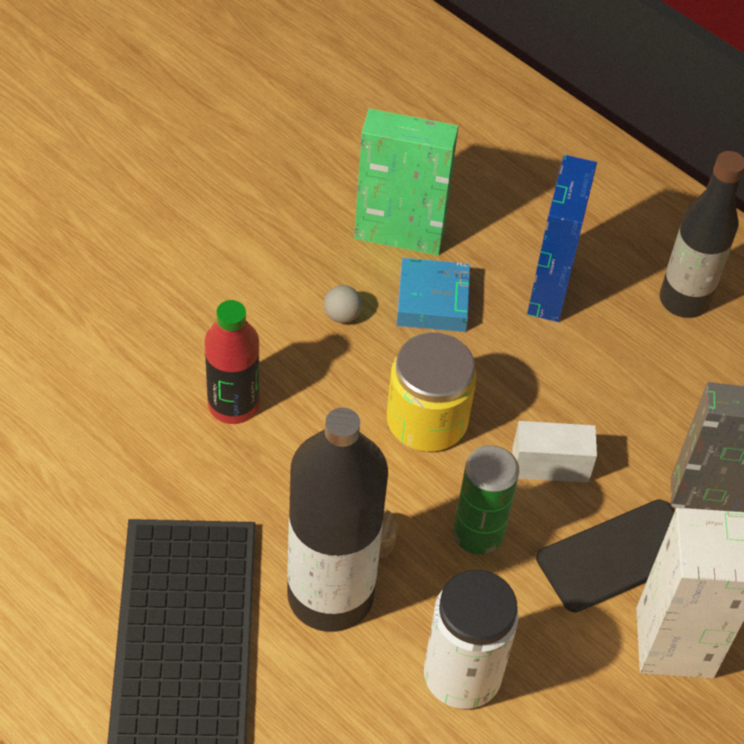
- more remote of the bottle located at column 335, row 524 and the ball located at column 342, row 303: the ball
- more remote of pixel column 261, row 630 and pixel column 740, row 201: pixel column 740, row 201
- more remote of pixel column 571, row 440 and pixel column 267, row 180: pixel column 267, row 180
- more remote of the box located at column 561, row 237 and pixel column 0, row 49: pixel column 0, row 49
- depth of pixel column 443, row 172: 1.8 meters
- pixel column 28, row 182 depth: 2.0 meters
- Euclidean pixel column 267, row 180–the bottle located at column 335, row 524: 0.6 meters
